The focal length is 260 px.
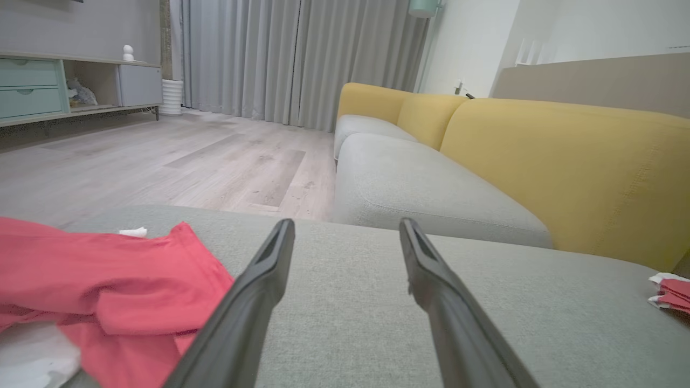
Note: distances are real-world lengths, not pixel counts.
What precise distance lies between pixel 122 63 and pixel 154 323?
2517 millimetres

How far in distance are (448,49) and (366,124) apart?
49.25 inches

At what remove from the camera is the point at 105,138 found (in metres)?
1.717

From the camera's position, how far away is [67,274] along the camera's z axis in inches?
7.47

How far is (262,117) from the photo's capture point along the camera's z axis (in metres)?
3.451

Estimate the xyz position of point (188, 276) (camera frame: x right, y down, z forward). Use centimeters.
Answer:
(-14.6, 6.6, 24.4)

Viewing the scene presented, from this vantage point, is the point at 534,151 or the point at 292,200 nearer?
the point at 534,151

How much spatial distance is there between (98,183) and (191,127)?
1.459 meters

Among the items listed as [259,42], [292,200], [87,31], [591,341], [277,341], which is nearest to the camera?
[277,341]

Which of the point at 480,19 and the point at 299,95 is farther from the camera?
the point at 299,95

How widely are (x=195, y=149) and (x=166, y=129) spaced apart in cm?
66.3

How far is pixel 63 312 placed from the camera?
16.8cm

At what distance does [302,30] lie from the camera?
3093mm

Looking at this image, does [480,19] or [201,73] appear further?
[201,73]

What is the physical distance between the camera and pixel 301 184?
1589mm

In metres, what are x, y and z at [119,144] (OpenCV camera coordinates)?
(-1.482, -0.408, 1.675)

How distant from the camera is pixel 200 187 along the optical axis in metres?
1.305

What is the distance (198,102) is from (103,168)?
2.419 metres

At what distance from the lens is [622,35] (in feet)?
3.740

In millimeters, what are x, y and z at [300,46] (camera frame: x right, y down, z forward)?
(-544, -1945, 3159)

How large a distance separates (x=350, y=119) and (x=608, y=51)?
1614 mm

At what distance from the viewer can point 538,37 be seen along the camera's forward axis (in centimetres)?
156.6

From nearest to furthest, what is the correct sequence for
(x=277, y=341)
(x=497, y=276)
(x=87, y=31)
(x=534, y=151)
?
(x=277, y=341), (x=497, y=276), (x=534, y=151), (x=87, y=31)
